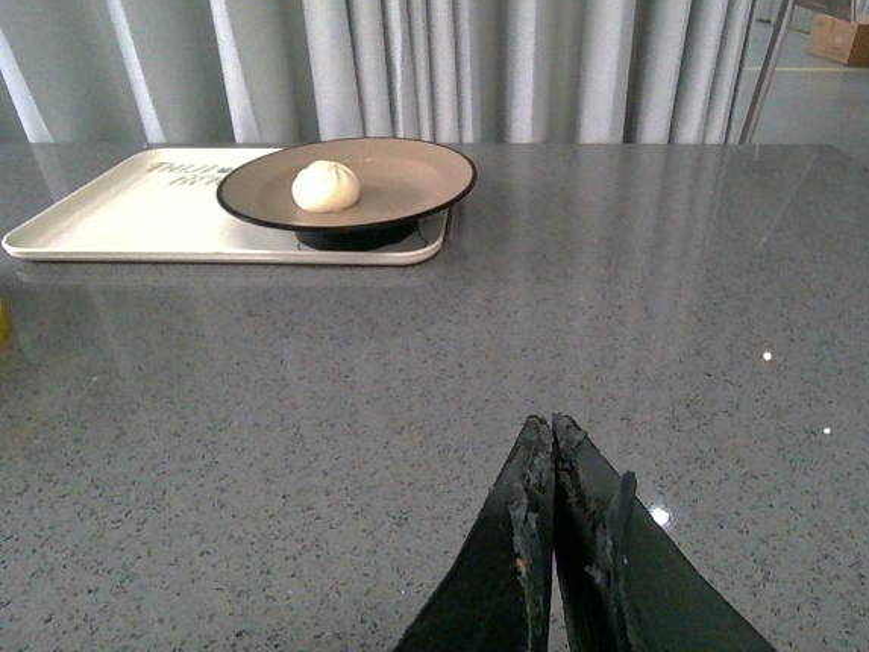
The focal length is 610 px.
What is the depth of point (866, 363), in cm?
38.6
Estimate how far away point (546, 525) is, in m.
0.077
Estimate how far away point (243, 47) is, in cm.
72.6
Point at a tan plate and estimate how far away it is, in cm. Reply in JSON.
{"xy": [410, 178], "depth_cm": 59.6}
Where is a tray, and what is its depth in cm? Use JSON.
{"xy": [149, 211], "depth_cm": 59.0}
